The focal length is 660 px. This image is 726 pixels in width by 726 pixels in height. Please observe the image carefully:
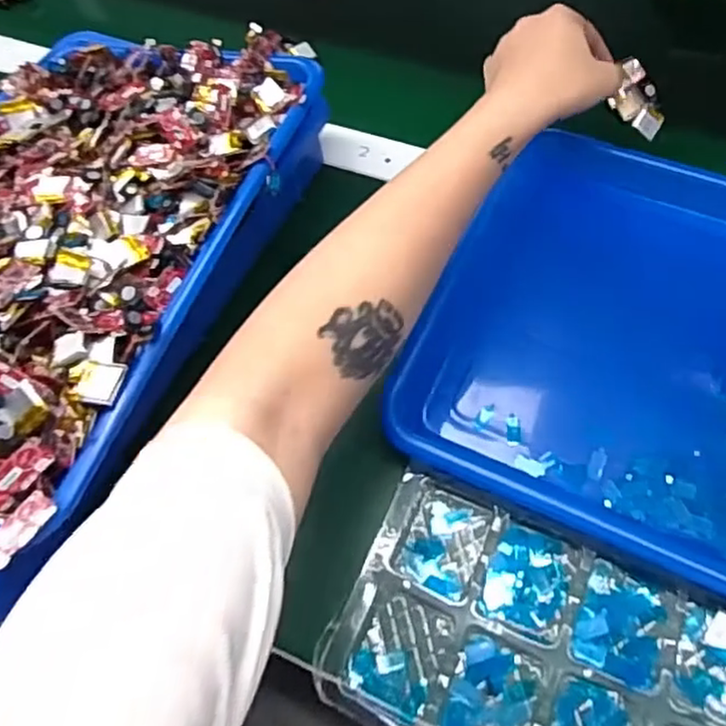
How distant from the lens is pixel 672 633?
34.9cm

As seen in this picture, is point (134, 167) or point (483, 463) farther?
point (134, 167)

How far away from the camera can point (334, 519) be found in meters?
0.520

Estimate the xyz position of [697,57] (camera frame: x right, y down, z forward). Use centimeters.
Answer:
(64.8, -58.2, 109.7)

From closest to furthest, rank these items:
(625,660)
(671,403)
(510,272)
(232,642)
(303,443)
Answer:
(232,642) < (303,443) < (625,660) < (671,403) < (510,272)

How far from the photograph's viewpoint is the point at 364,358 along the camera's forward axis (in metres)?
0.322

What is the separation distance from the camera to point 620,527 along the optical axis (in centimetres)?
36.1

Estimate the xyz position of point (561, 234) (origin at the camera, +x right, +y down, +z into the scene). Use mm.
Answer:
(144, -92, 451)

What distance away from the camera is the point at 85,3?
1378 mm

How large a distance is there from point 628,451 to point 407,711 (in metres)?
0.169

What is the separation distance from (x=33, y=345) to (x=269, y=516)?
186mm

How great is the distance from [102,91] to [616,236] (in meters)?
0.386

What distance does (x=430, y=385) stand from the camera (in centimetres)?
40.2

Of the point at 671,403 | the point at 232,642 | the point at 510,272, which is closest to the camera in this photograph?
the point at 232,642

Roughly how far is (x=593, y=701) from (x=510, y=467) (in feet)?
0.367

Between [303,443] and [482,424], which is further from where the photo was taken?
[482,424]

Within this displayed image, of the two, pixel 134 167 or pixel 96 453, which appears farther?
pixel 134 167

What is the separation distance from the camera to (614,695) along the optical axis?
1.139 ft

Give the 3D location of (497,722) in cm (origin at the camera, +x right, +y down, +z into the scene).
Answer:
(7.0, 16.6, 36.0)

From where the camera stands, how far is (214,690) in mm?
240

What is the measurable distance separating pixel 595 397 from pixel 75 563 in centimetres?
27.5

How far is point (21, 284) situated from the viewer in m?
0.401
